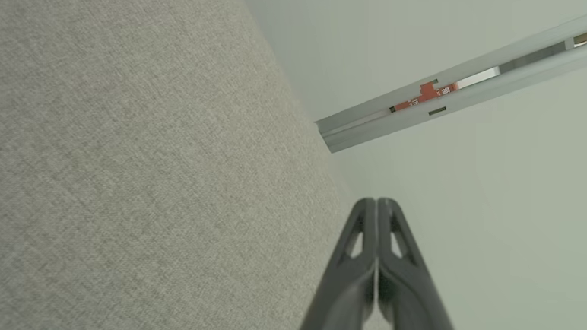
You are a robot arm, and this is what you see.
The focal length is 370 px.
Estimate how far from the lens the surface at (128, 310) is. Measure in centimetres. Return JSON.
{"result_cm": 18.0}
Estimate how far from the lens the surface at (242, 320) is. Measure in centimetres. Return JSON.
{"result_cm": 23.2}
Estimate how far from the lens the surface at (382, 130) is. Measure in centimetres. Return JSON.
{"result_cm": 76.2}
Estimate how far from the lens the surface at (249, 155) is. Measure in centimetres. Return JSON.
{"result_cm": 29.8}
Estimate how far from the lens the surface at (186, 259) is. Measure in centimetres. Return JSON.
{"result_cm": 21.5}
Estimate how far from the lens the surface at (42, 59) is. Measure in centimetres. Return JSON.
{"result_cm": 19.0}
